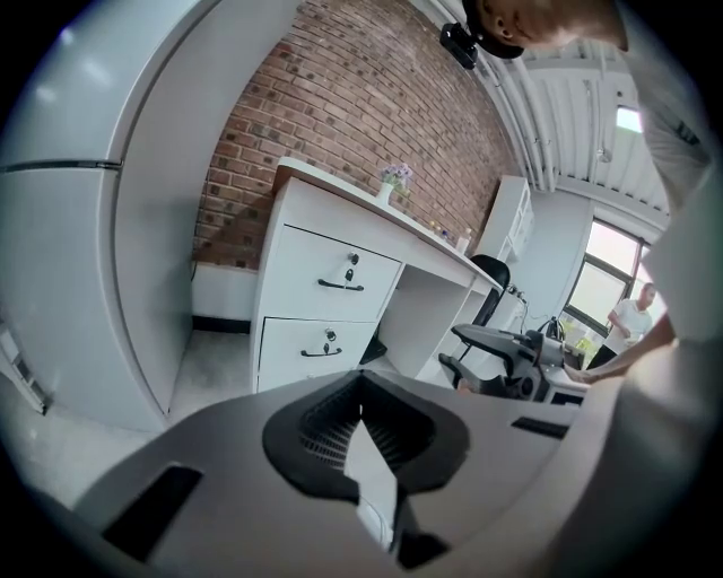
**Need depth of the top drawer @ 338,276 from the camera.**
Roughly 35.9 centimeters from the viewpoint.

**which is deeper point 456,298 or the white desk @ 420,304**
The white desk @ 420,304 is the more distant one.

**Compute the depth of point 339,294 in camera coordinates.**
It's roughly 38.2 centimeters from the lens.

